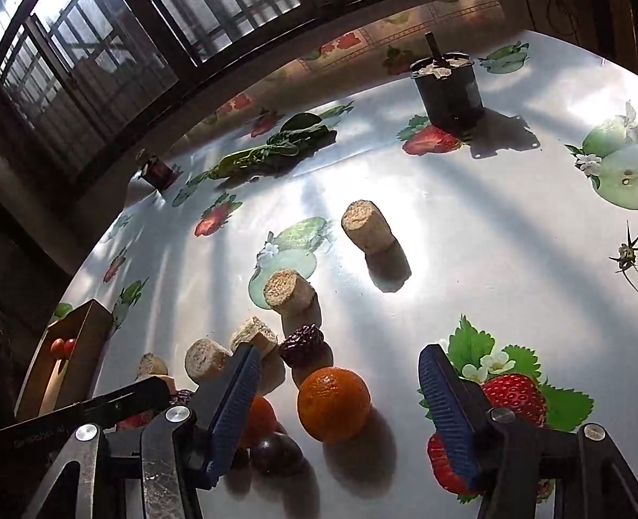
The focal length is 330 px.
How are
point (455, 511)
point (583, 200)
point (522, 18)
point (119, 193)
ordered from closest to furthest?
1. point (455, 511)
2. point (583, 200)
3. point (522, 18)
4. point (119, 193)

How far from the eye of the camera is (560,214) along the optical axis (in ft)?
0.51

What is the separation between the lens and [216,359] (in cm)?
18.3

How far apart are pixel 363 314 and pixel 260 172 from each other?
28.4 cm

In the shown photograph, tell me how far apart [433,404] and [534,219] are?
5.37 inches

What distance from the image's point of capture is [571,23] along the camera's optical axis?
70.0cm

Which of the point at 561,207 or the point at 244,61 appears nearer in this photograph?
the point at 561,207

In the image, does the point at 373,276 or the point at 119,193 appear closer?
the point at 373,276

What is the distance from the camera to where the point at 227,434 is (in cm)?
7.8

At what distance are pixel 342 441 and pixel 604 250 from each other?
0.17m

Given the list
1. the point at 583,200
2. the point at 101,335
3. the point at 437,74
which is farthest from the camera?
the point at 101,335

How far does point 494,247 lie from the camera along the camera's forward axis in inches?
6.67

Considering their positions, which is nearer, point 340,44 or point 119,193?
point 340,44

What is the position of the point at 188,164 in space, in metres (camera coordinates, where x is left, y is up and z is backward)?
(0.284, 0.204, -0.660)

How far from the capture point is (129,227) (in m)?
0.60

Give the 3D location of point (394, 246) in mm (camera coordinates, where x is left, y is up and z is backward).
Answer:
(-48, 9, -210)

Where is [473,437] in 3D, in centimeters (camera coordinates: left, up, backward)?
(-3.7, -4.3, -6.5)

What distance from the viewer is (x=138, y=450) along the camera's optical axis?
0.06 meters

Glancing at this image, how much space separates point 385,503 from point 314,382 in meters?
0.06

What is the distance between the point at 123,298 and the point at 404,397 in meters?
0.39

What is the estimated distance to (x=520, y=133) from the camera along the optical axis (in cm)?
22.1

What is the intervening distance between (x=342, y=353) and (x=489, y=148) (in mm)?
193

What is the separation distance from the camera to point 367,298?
7.60 inches
